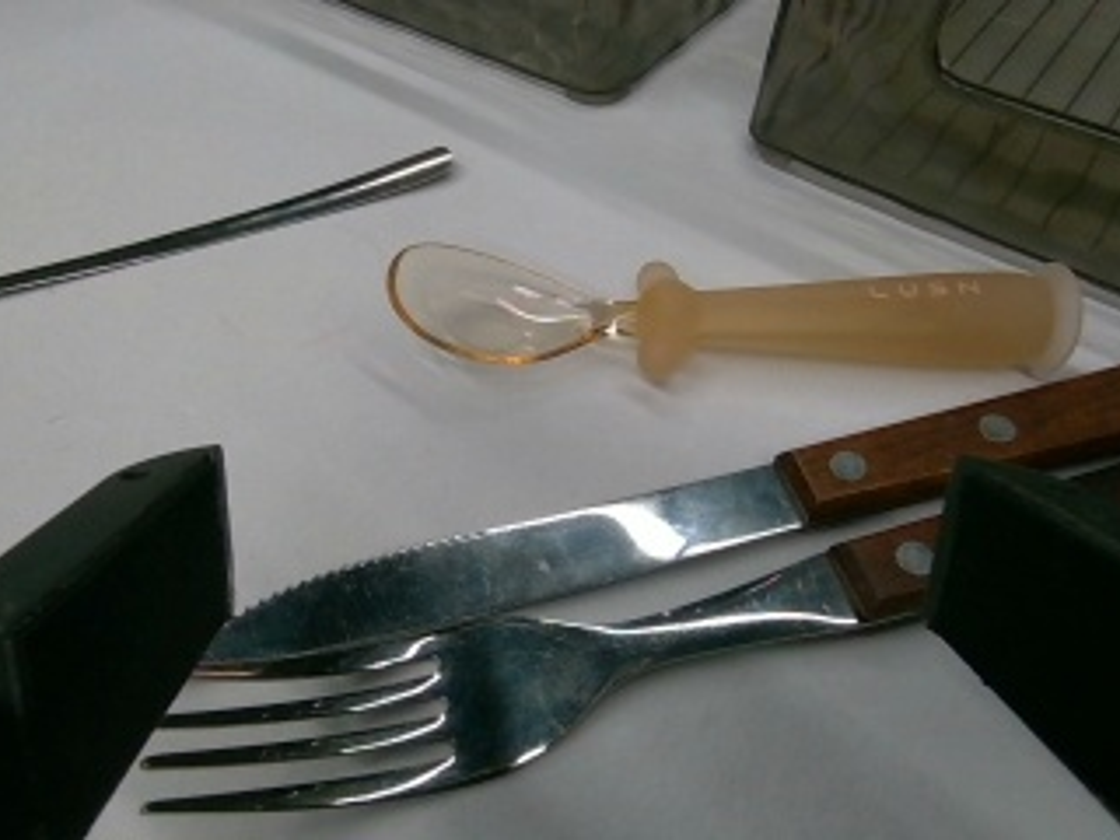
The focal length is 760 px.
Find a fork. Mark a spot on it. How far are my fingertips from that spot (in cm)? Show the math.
Where the fingertips would meet: pixel (560, 464), depth: about 11.2 cm
Fork: pixel (519, 677), depth: about 11.6 cm
Ahead = object depth - fingertip depth = 11.6 - 11.2 = 0.4 cm
Right of the fingertips: about -0.6 cm
Down from the fingertips: about 3.3 cm
Straight-line distance = sqrt(ahead^2 + right^2 + down^2) = sqrt(0.4^2 + (-0.6)^2 + 3.3^2) = 3.4 cm
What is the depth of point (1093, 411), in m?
0.129
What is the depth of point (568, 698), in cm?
11.4
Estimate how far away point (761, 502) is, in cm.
13.0
